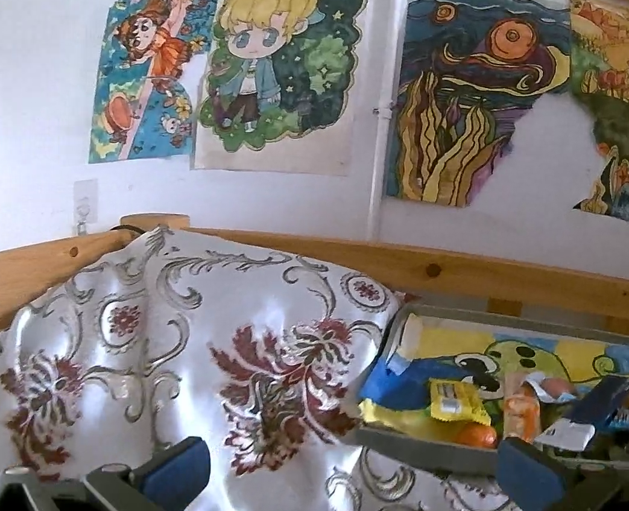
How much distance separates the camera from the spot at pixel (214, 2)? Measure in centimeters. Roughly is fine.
68

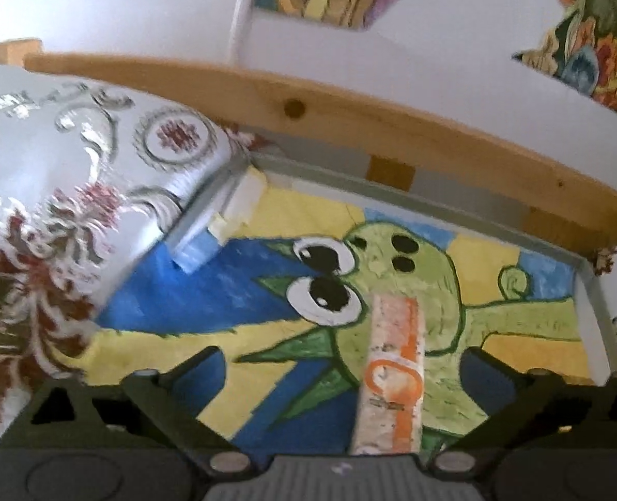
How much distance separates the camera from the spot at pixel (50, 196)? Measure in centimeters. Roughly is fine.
22

